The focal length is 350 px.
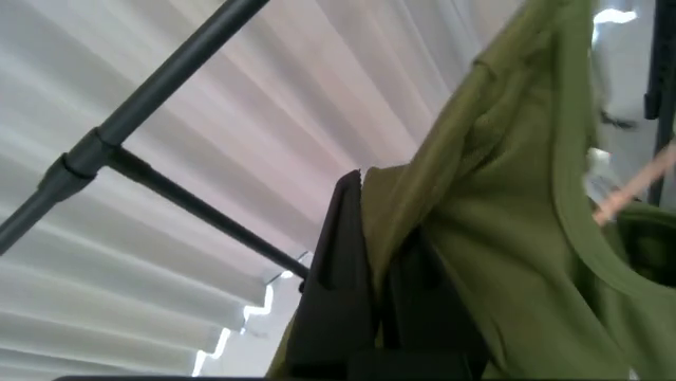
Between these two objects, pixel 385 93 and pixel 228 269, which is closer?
pixel 385 93

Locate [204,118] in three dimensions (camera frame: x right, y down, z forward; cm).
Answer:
(-42.3, -23.2, 107.9)

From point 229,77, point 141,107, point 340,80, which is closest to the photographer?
point 141,107

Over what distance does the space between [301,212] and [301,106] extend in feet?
1.65

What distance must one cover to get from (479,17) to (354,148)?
63.4cm

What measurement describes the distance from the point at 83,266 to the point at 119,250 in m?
0.13

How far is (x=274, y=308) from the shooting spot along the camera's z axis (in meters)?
1.61

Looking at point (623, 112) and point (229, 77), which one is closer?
point (229, 77)

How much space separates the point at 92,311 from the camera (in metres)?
1.28

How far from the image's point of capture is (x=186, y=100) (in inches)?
40.32

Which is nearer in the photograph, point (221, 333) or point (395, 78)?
point (395, 78)

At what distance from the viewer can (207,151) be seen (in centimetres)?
114.5

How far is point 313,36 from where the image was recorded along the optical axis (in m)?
1.05

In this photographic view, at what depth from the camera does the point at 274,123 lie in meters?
1.18

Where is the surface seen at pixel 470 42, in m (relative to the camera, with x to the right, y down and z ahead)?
(0.467, -0.520, 1.194)

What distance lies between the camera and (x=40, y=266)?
1.10 m

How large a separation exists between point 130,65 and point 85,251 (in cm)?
66.6

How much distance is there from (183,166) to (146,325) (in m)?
0.78

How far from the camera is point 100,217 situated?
112.8 cm

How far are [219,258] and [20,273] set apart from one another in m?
0.64

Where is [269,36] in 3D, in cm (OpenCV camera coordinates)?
(-20.1, -45.8, 100.6)

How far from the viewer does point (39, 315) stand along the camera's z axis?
3.922ft

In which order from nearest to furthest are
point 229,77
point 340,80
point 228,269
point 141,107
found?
point 141,107
point 229,77
point 340,80
point 228,269
